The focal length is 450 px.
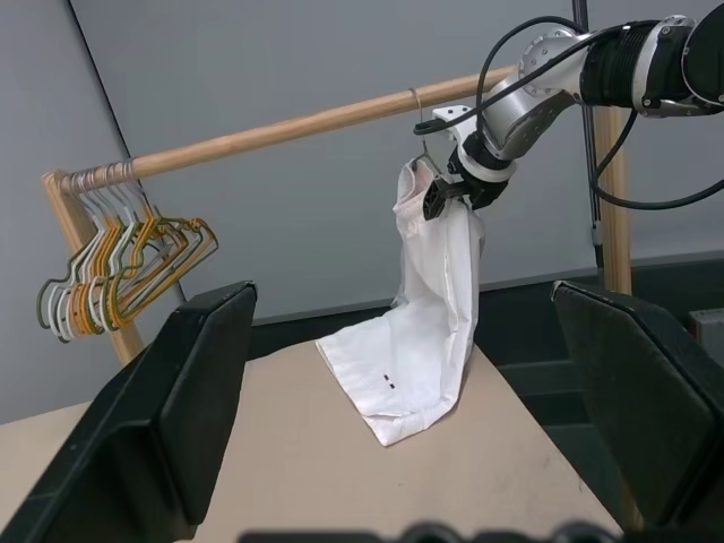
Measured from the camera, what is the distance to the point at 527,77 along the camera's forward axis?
38.4 cm

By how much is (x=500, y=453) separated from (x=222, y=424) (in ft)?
1.176

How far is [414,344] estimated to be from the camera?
0.579 metres

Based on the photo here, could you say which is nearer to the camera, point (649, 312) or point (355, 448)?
point (649, 312)

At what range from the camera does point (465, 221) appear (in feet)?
1.696

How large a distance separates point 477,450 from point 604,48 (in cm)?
34.8

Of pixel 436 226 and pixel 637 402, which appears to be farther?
pixel 436 226

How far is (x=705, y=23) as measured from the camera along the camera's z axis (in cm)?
28.3

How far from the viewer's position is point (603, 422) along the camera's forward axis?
0.283 ft

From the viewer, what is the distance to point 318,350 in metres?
0.646

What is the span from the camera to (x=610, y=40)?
341mm

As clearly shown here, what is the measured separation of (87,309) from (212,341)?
534 millimetres

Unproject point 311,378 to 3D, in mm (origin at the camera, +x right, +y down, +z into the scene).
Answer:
(-64, 136, 578)

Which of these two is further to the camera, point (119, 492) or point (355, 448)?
point (355, 448)

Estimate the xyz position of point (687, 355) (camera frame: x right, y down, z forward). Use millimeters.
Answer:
(49, 12, 66)

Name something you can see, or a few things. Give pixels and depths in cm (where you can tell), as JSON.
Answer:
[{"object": "wooden rail", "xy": [284, 129], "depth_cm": 62.6}, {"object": "wire hanger", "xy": [424, 137]}]

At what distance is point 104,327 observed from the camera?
52.3 cm

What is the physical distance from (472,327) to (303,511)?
0.256 meters
